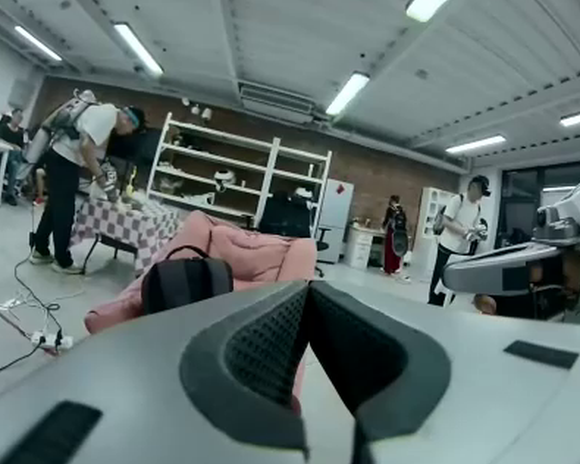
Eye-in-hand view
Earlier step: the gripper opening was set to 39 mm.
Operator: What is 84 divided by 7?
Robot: 12
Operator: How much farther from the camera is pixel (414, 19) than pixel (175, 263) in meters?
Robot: 0.60
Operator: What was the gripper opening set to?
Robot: 39 mm
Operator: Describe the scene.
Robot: A wide-angle view shows a workshop-like room with fluorescent ceiling lights and a brick wall, with dark gripper jaws in the foreground. A pink armchair holds a dark bag, and white shelves stand behind it. Several people are around the room, including one leaning over a table with a checkered cloth.
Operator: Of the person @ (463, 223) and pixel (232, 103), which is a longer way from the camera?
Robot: pixel (232, 103)
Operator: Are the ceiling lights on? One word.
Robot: Yes
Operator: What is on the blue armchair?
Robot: The armchair is pink, not blue, and a dark bag is on it.
